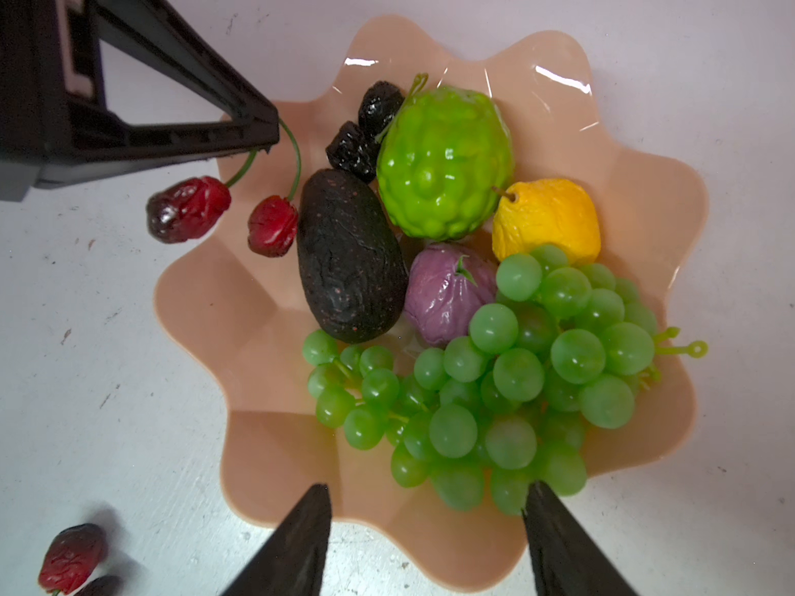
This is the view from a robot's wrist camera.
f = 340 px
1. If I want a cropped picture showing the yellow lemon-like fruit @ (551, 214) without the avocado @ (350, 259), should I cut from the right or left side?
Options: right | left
left
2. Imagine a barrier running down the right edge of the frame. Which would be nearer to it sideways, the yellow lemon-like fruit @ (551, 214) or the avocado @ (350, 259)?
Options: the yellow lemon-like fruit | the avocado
the yellow lemon-like fruit
